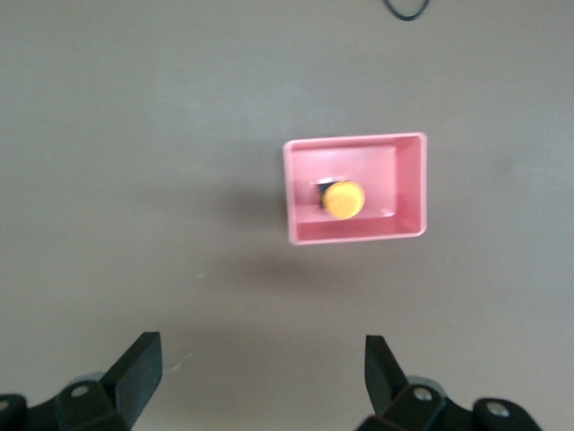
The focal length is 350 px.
Question: Work out how the tool tip must move in its own frame to touch the yellow button. Round it.
Answer: 0.07 m to the right, 0.06 m up and 0.19 m forward

Question: Compute the distance along the gripper's forward axis from the finger tips to the pink bin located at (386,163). Round it.
Answer: 0.27 m

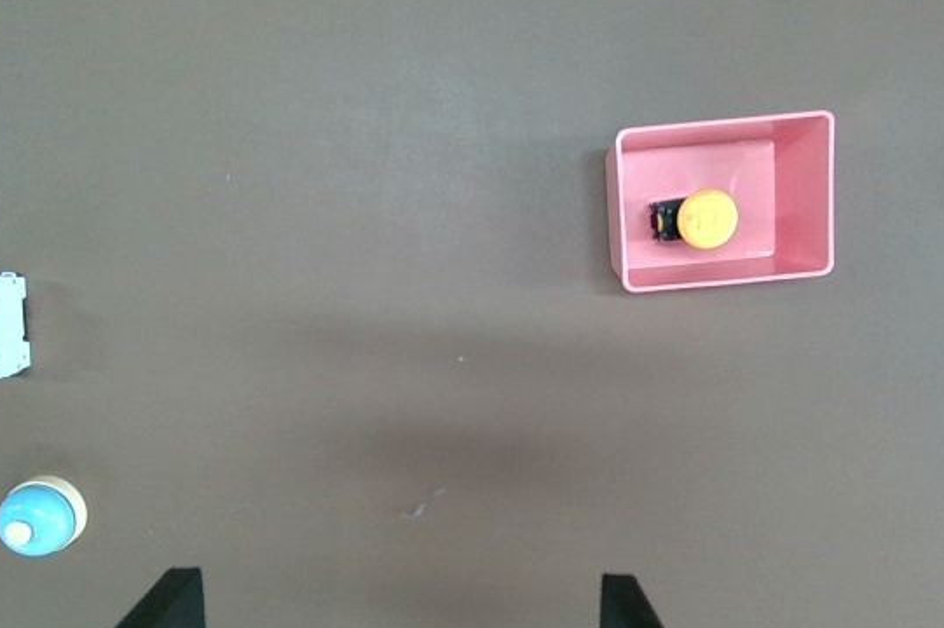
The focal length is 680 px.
Question: Work out how the tool tip must move in its own frame to touch the yellow button. Round it.
Answer: 0.18 m to the right, 0.11 m up and 0.29 m forward

